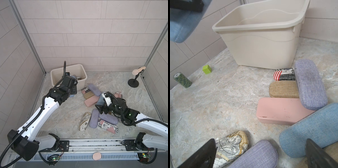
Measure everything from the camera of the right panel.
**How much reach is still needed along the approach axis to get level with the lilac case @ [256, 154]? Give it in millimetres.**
71

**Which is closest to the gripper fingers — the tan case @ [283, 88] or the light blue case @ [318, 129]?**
light blue case

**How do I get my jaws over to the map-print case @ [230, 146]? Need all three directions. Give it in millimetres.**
left 73, down 141, forward 91

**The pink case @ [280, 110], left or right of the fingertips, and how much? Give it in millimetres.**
right 58

